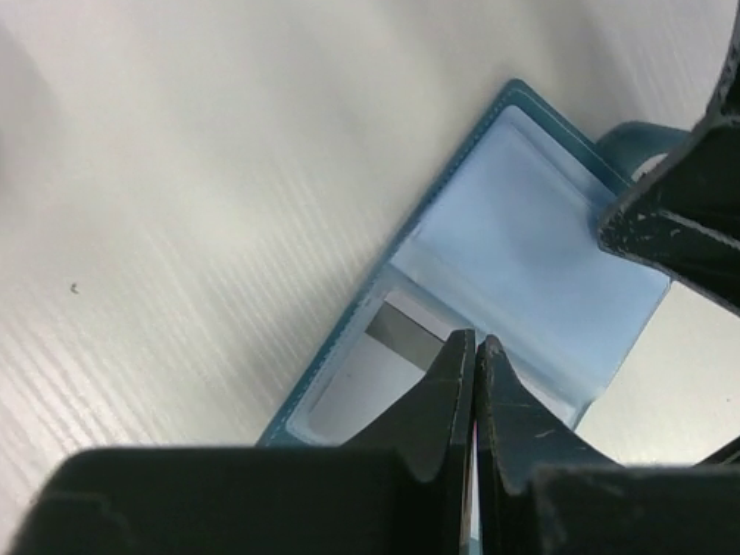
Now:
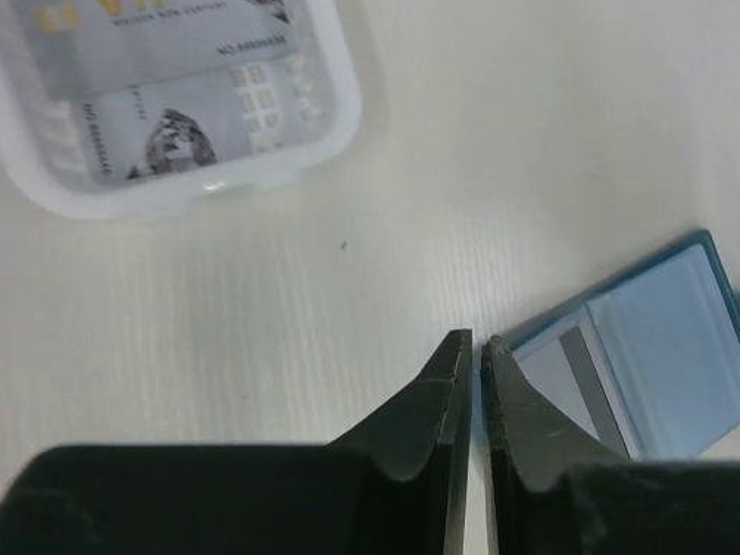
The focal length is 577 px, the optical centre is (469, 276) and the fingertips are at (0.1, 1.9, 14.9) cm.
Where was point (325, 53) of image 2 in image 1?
out of view
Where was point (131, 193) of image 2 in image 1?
out of view
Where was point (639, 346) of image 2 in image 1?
[482, 283]
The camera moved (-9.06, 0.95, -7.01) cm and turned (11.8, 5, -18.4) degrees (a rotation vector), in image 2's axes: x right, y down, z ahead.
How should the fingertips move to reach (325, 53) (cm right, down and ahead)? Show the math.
Same point in image 1: out of view, so can't triangulate
Depth ≈ 20.3 cm
Right of the camera = (x - centre x) · depth / focal length = (325 - 469) · 20.3 / 577 = -5.1 cm
Down from the camera = (y - centre y) · depth / focal length = (53 - 276) · 20.3 / 577 = -7.8 cm
Offset = (right, down, depth) - fingertips = (-5.1, -7.8, 20.3) - (0.1, 1.9, 14.9) = (-5.2, -9.7, 5.4) cm
Would closing now pinch that exact spot? no
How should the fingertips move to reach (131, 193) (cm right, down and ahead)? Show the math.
Same point in image 1: out of view, so can't triangulate
Depth ≈ 17.6 cm
Right of the camera = (x - centre x) · depth / focal length = (131 - 469) · 17.6 / 577 = -10.3 cm
Down from the camera = (y - centre y) · depth / focal length = (193 - 276) · 17.6 / 577 = -2.5 cm
Offset = (right, down, depth) - fingertips = (-10.3, -2.5, 17.6) - (0.1, 1.9, 14.9) = (-10.4, -4.4, 2.7) cm
Would closing now pinch that exact spot? no
